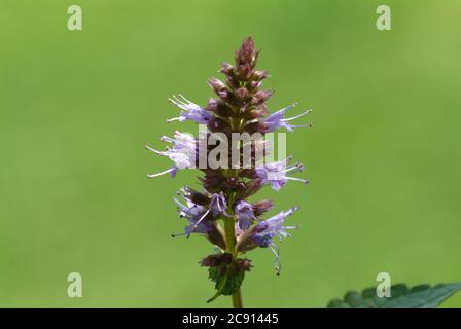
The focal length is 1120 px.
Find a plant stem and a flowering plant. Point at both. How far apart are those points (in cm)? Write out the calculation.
Plant stem: at (232, 247), depth ≈ 22.0 cm
Flowering plant: at (237, 177), depth ≈ 21.4 cm
Difference in the image plane ≈ 1.4 cm
Depth difference = 22.0 - 21.4 = 0.6 cm
Total distance = √(difference in the image plane² + depth difference²) = √(1.4² + 0.6²) = 1.5 cm
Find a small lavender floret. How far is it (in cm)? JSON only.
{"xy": [272, 232], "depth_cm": 22.2}
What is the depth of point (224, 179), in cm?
21.2
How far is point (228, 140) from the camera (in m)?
0.211
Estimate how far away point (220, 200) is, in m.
0.212
